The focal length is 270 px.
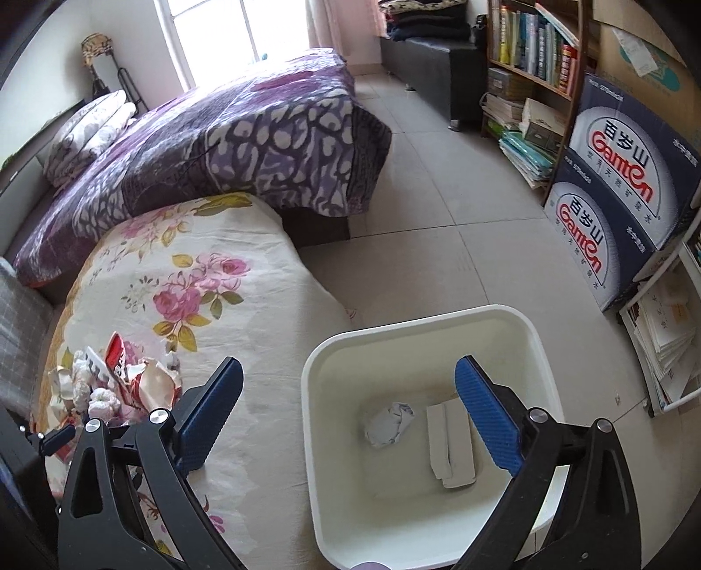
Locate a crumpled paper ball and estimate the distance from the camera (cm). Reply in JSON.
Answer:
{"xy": [389, 423], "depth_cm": 37.3}

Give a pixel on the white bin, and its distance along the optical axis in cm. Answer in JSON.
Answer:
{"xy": [421, 332], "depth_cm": 24.4}

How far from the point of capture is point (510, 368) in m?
0.249

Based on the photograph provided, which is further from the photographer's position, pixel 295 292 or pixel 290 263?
pixel 290 263

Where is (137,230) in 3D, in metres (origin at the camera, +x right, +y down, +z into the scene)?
(-0.430, -0.114, 0.412)

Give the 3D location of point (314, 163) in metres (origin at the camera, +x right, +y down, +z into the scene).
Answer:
(-0.060, -0.207, 0.420)

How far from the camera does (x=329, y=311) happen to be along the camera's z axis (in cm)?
30.4

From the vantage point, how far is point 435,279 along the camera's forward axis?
579 millimetres

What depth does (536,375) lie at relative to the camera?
20.2 cm

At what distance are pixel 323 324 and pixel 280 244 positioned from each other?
0.458ft

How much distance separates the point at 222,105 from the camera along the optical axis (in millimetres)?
529

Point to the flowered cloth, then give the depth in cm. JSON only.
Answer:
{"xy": [263, 316], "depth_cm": 26.9}

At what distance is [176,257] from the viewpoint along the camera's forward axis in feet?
1.114

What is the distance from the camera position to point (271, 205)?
0.503m

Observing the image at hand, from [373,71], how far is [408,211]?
1962mm

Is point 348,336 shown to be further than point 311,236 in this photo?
No

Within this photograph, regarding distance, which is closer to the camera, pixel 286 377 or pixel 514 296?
pixel 286 377

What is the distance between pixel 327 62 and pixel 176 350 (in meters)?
0.968

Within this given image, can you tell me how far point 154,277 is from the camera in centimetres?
32.3

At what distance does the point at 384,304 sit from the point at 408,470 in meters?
0.332
